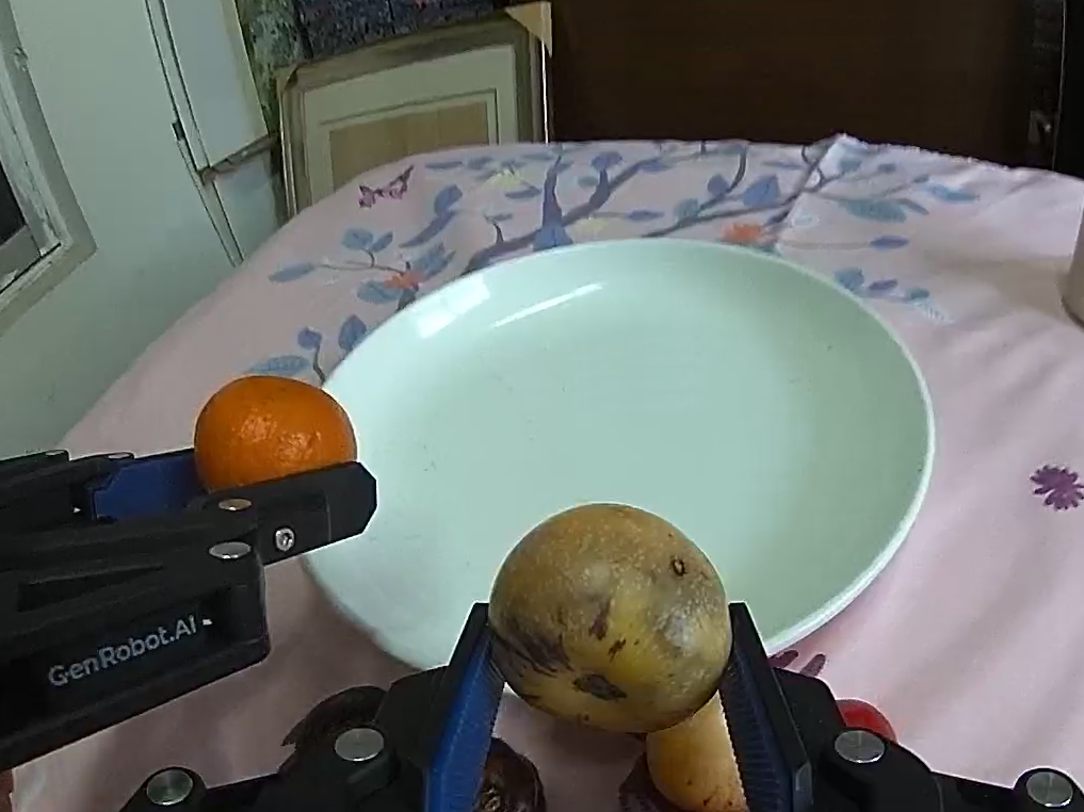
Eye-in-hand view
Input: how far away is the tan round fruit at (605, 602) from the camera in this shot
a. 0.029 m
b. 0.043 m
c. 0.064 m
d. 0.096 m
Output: d
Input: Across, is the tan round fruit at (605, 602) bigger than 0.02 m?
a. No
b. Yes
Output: b
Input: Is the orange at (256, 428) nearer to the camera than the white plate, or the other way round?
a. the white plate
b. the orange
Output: b
